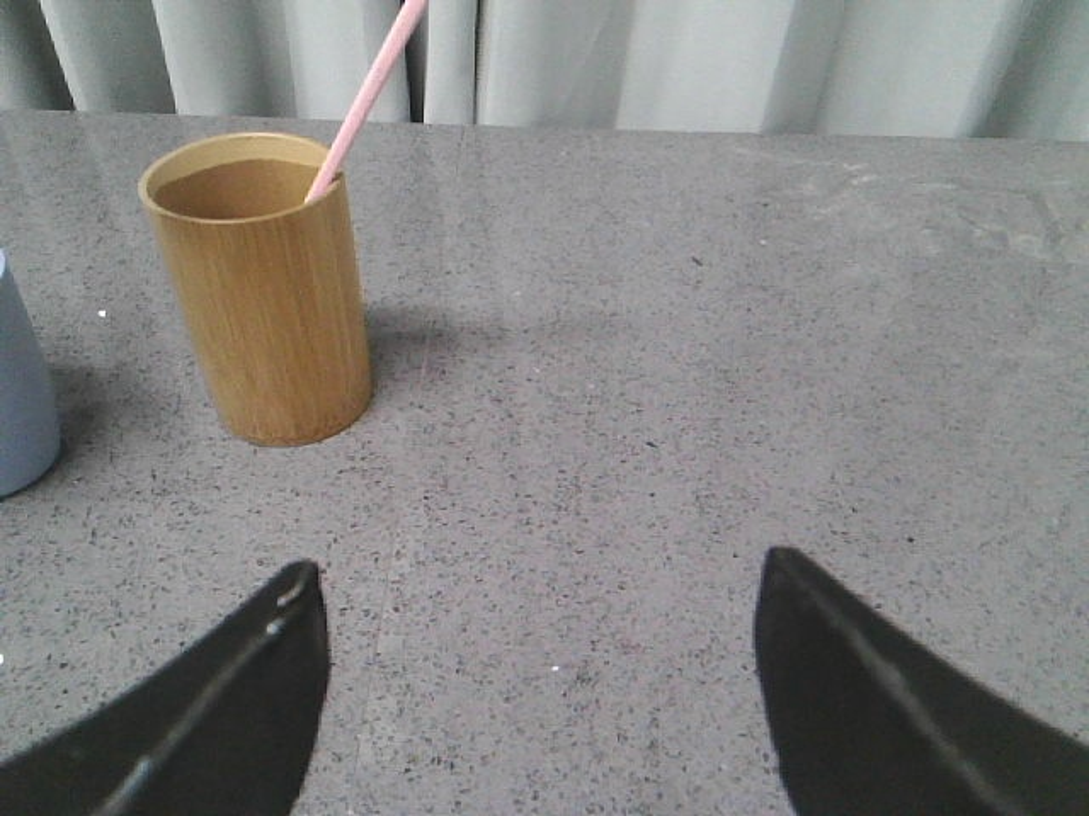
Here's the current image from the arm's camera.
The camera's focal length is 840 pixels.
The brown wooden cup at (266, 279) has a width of 76 mm.
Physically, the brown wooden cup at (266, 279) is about 146 mm in length.
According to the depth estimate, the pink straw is 327 mm from the camera.
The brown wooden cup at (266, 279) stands 128 mm high.
